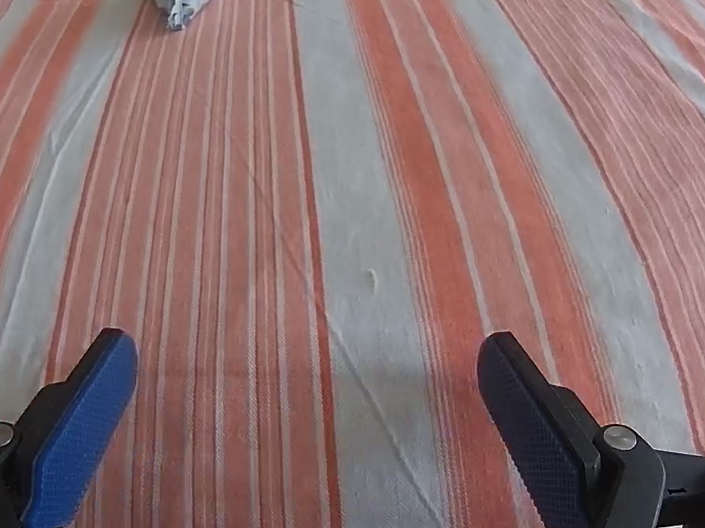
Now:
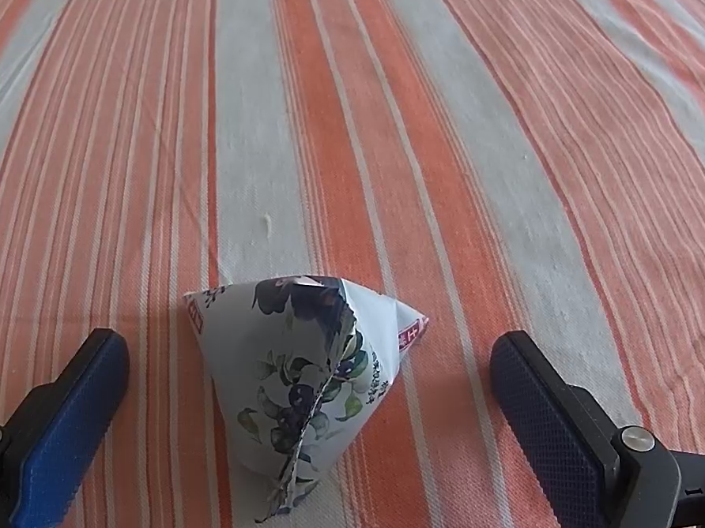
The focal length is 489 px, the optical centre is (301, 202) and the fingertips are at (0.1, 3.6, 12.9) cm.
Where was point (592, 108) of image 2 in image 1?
[664, 158]
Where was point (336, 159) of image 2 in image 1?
[435, 211]
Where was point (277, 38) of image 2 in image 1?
[364, 75]
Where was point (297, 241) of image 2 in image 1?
[403, 296]
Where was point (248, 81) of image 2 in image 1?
[340, 122]
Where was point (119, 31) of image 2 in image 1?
[197, 58]
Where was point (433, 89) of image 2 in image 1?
[520, 137]
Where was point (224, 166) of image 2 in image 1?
[324, 215]
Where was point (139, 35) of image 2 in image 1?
[219, 63]
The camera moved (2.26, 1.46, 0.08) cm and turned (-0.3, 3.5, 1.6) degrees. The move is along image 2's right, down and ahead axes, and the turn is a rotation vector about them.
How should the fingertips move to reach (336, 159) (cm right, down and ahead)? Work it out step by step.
In image 1: (435, 211)
Lens distortion: small
With the camera's turn undone = (435, 211) rotated by (0.3, -3.5, -1.6) degrees = (404, 205)
Shift in x = 404 - 336 = 68 px
Pixels from centre = 404 - 301 = 103 px
Depth = (focal length * move right - pixels from centre * move ahead) / shift = (489 * 2.26 - 103 * 0.08) / 68 = (1105.14 - 8.24) / 68 = 1096.9 / 68 = 16.1 cm
Right of the camera = (x - centre x) * depth / focal length = (336 - 301) * 16.1 / 489 = 1.2 cm
Down from the camera = (y - centre y) * depth / focal length = (159 - 202) * 16.1 / 489 = -1.4 cm
From the fingertips = (right, down, depth) - fingertips = (1.2, -1.4, 16.1) - (0.1, 3.6, 12.9) = (1.1, -5.0, 3.2) cm
Would the fingertips close on that exact spot? no
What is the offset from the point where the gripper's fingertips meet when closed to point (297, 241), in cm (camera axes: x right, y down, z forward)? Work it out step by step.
In image 1: (403, 296)
Lens distortion: small
With the camera's turn undone = (403, 296) rotated by (0.3, -3.5, -1.6) degrees = (375, 290)
Shift in x = 375 - 297 = 78 px
Pixels from centre = 375 - 301 = 74 px
Depth = (focal length * move right - pixels from centre * move ahead) / shift = (489 * 2.26 - 74 * 0.08) / 78 = (1105.14 - 5.92) / 78 = 1099.22 / 78 = 14.1 cm
Right of the camera = (x - centre x) * depth / focal length = (297 - 301) * 14.1 / 489 = -0.1 cm
Down from the camera = (y - centre y) * depth / focal length = (241 - 202) * 14.1 / 489 = 1.1 cm
From the fingertips = (right, down, depth) - fingertips = (-0.1, 1.1, 14.1) - (0.1, 3.6, 12.9) = (-0.2, -2.5, 1.2) cm
Would the fingertips close on that exact spot? no
